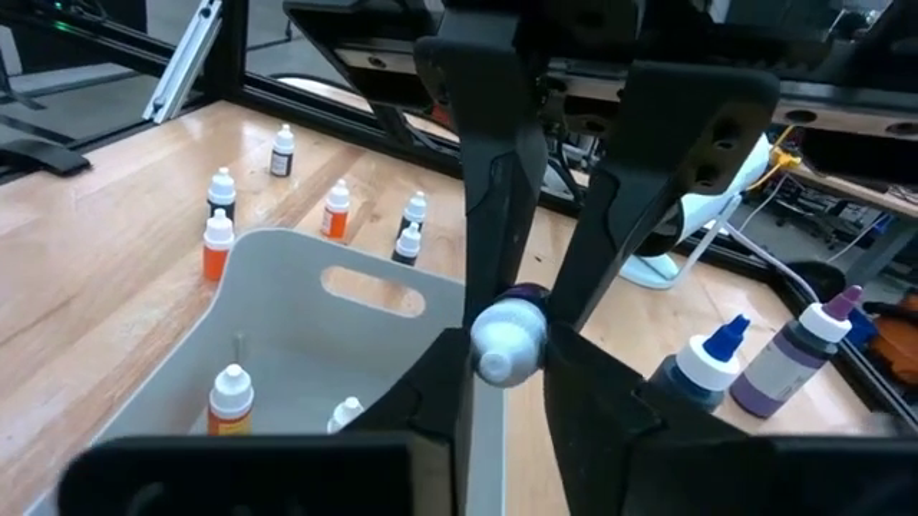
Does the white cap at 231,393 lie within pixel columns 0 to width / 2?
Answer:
Yes.
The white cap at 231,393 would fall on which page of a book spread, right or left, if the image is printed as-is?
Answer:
Left.
